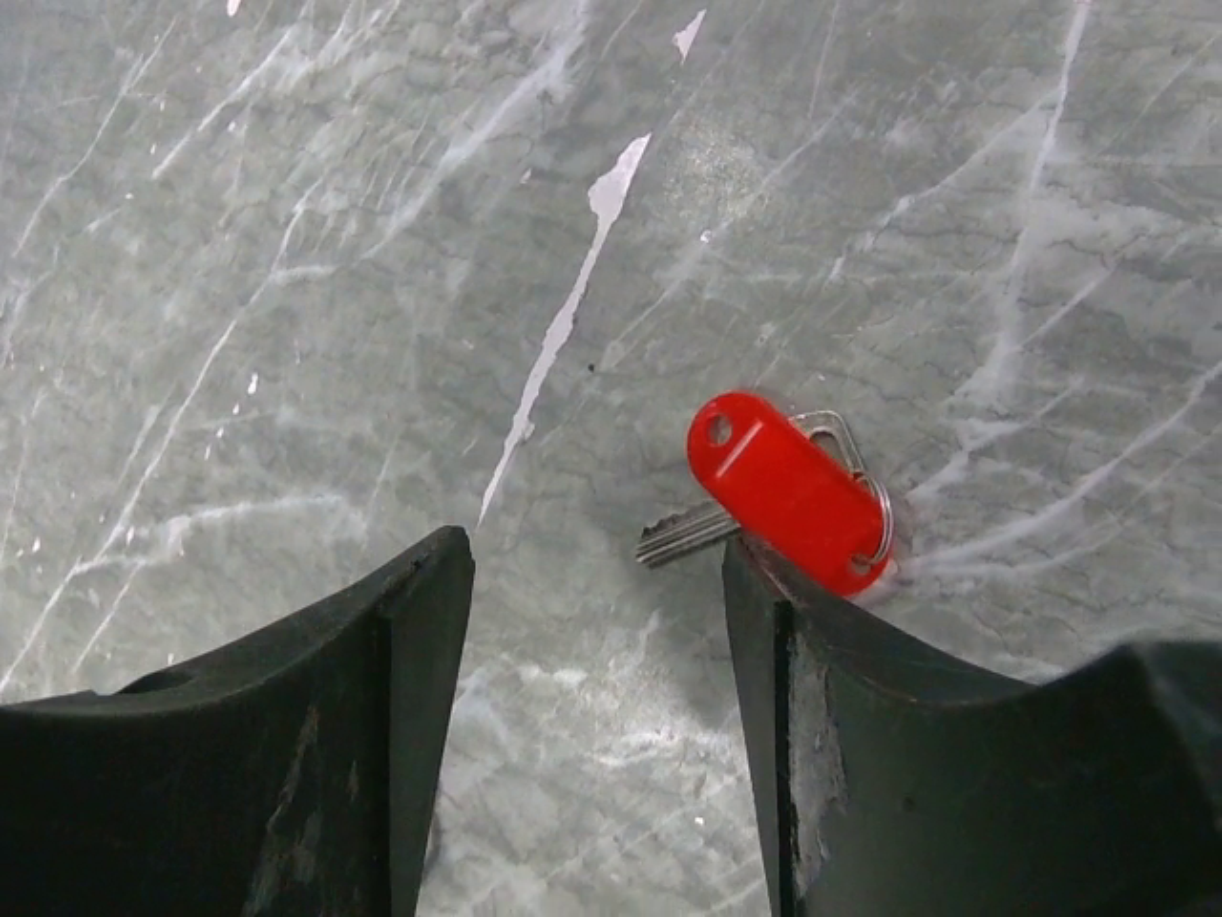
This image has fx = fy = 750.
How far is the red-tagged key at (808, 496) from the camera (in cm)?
14.6
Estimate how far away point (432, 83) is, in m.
0.21
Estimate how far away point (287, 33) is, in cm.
23.9
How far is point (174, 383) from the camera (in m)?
0.26
